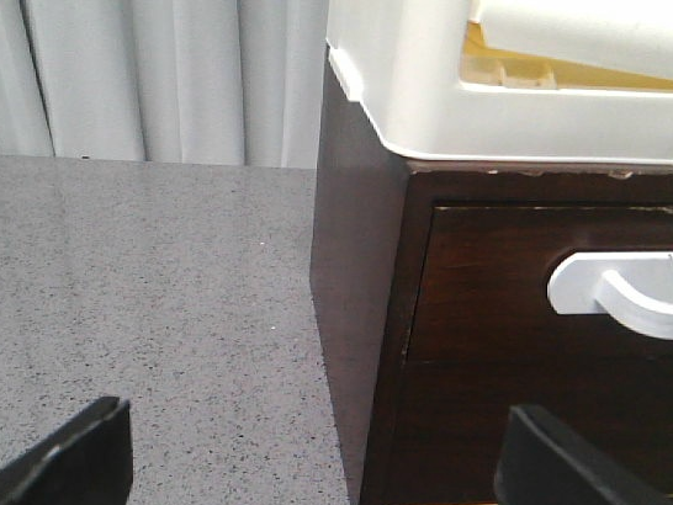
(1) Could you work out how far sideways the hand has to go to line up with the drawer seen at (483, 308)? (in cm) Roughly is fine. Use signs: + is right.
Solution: 7
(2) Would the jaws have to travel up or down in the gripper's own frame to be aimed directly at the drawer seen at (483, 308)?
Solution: down
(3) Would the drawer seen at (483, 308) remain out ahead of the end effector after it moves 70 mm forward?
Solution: Yes.
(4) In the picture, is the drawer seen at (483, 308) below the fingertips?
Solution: No.
